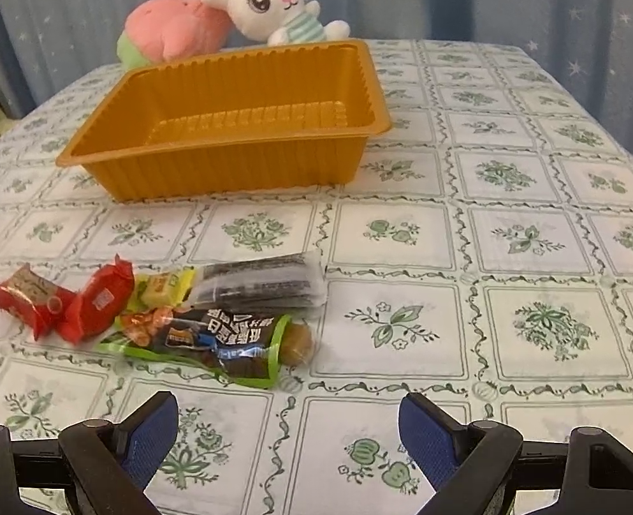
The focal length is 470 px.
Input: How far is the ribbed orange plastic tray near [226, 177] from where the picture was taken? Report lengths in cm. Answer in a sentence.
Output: The range from the camera to the ribbed orange plastic tray near [226, 177] is 38.5cm.
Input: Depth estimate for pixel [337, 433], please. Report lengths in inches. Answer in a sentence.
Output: From the viewpoint of this photo, pixel [337, 433] is 8.7in away.
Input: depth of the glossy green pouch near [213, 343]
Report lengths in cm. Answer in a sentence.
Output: The camera sees the glossy green pouch near [213, 343] at a depth of 25.1cm.
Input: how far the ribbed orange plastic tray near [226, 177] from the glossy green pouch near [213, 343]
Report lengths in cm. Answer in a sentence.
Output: Going straight from the ribbed orange plastic tray near [226, 177] to the glossy green pouch near [213, 343] covers 17.6cm.
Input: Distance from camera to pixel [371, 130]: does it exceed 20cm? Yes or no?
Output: Yes.
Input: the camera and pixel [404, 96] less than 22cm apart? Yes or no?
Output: No.
